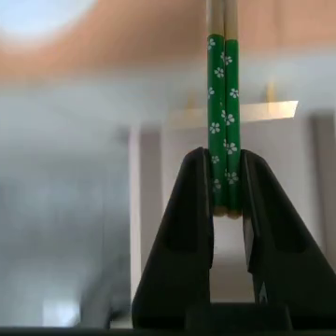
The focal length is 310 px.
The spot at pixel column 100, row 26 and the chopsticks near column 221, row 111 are 17 centimeters apart.
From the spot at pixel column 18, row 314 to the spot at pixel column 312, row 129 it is 111 centimeters.
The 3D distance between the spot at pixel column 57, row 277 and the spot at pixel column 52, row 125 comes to 78 centimeters.
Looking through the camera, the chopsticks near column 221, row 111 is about 12 centimeters away.
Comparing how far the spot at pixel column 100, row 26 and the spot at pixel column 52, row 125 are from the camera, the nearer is the spot at pixel column 100, row 26.
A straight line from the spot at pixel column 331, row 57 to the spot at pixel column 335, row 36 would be 6 centimeters long.
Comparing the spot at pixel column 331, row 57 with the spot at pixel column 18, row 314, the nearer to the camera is the spot at pixel column 331, row 57.
